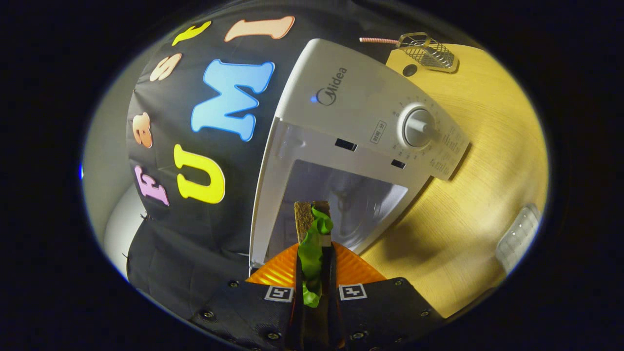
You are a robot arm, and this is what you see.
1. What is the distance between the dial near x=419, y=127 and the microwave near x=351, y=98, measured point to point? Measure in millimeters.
68 mm
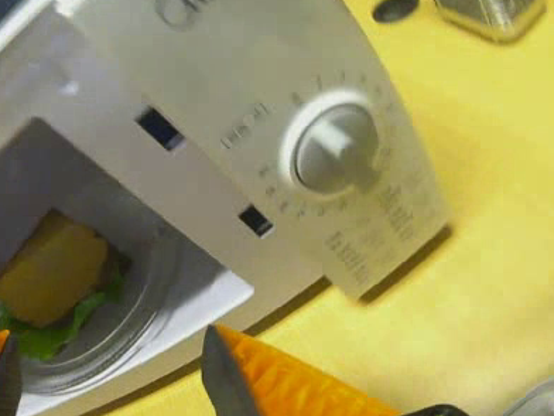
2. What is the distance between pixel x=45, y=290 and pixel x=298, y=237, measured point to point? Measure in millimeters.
202 mm
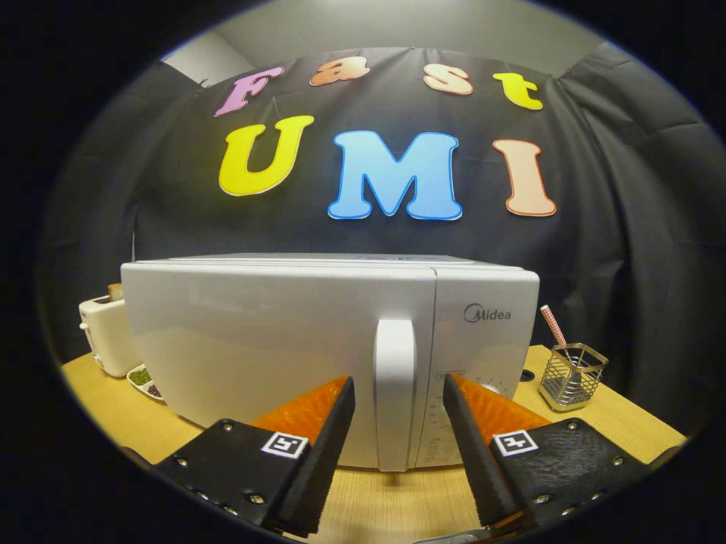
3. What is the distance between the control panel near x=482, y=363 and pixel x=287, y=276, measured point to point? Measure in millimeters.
133 mm
